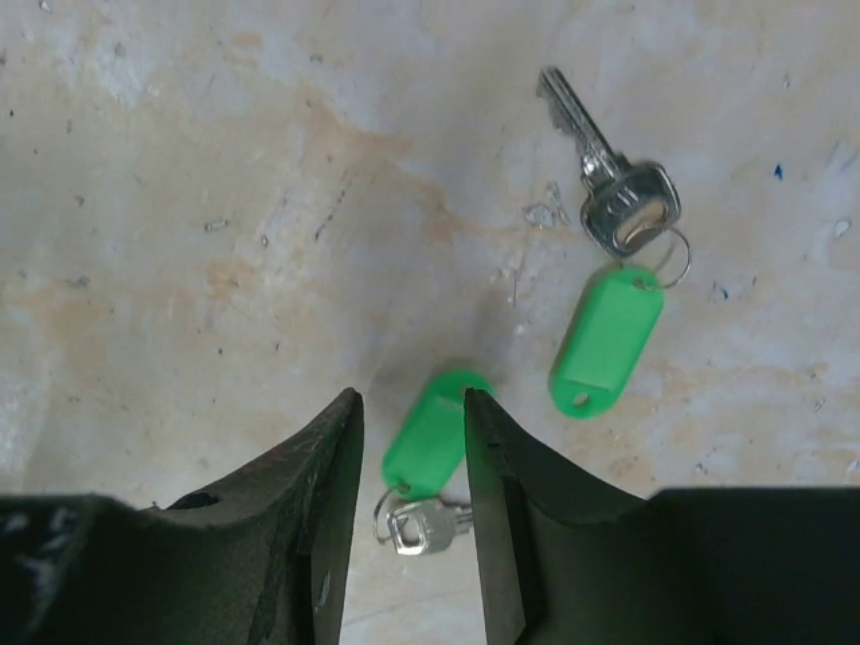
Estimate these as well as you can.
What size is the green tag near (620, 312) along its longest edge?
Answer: around 1.9 inches
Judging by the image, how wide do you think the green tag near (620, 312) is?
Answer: around 0.8 inches
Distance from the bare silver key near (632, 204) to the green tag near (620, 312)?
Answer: around 1.1 inches
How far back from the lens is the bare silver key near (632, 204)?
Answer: around 5.5 inches
